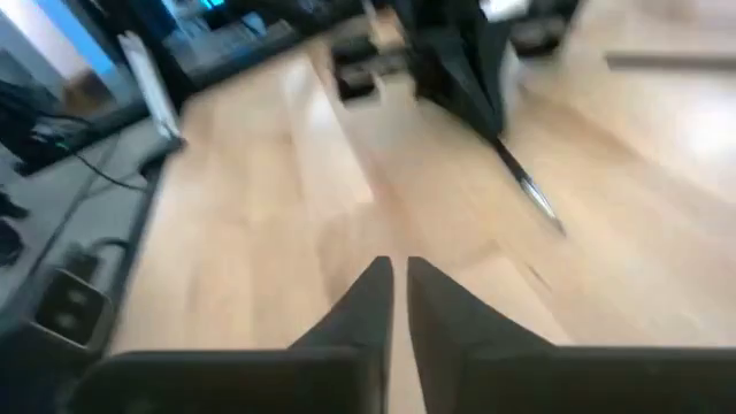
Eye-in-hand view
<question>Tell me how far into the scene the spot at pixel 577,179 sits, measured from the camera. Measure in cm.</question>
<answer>20.2 centimeters</answer>
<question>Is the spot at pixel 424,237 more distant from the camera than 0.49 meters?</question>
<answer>No</answer>
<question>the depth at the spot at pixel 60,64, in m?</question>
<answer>4.058 meters</answer>
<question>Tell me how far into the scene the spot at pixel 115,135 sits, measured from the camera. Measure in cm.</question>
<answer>57.1 centimeters</answer>
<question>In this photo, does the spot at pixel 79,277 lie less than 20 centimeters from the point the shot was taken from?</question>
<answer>No</answer>
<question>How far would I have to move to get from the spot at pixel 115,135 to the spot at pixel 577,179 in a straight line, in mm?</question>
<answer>630 millimeters</answer>
